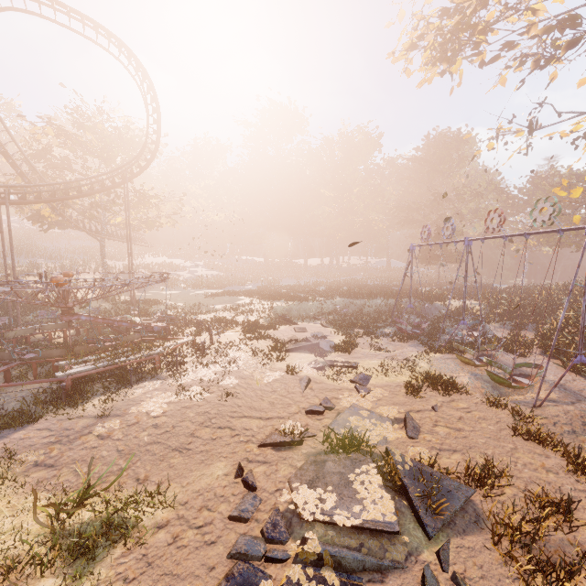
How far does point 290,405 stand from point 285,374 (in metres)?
2.86

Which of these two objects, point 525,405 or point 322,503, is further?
point 525,405

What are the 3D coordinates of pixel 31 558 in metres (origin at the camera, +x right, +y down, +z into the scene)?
(-4.23, 4.29, 4.74)

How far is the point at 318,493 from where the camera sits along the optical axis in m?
6.14

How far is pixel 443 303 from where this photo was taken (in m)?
26.7

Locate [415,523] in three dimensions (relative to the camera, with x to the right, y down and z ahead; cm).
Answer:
(235, 442, 562)

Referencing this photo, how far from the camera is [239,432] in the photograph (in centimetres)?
858

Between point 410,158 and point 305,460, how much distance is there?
59.0 meters

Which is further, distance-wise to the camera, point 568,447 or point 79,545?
point 568,447

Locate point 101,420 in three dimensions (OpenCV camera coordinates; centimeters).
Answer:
(-571, 380, 872)

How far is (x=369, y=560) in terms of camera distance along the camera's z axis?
480cm

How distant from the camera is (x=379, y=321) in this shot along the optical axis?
2312cm

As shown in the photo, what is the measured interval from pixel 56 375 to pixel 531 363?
719 inches

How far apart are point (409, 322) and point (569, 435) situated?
13.8 metres

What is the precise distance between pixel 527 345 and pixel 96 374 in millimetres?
21039

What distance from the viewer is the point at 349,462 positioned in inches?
280

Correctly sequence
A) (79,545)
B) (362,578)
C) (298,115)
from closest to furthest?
(362,578) < (79,545) < (298,115)

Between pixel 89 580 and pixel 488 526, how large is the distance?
6.97 metres

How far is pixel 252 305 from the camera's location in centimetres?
2820

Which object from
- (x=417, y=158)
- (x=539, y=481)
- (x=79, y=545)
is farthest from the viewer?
(x=417, y=158)

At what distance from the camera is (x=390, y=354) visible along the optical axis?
15711 mm

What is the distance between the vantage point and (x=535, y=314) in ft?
77.0
